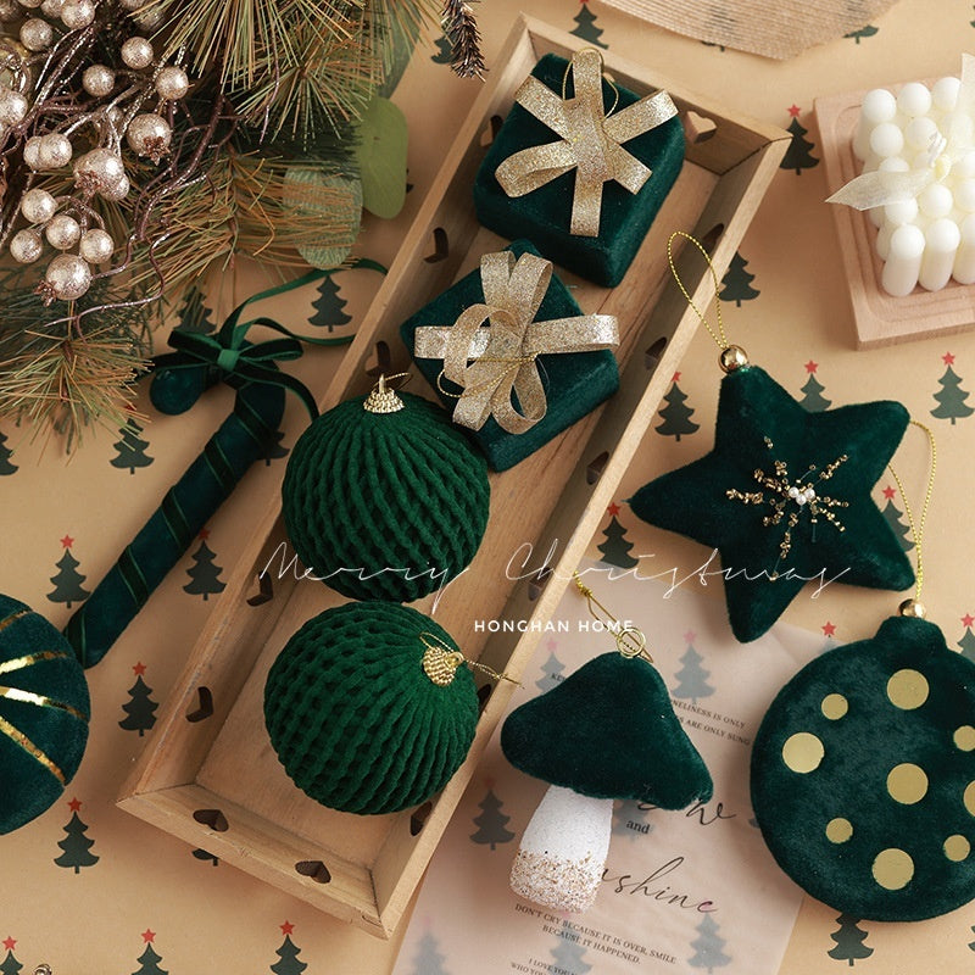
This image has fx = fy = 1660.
The distance from the camera to the green velvet gift box at column 560, row 190 is 0.632 m.
From where the picture was taken, the green velvet mushroom ornament at column 596, row 770 is about 0.619 m away.
The 3D distance between the green velvet gift box at column 560, row 190 and the ribbed green velvet ball ornament at column 369, row 709 comes to 0.211 m.
For the ribbed green velvet ball ornament at column 369, row 709 versus the wooden tray at column 514, row 551, the deeper object is the wooden tray.
Along the camera's viewing axis, the spot at pixel column 783, row 187 is 0.684 m out.
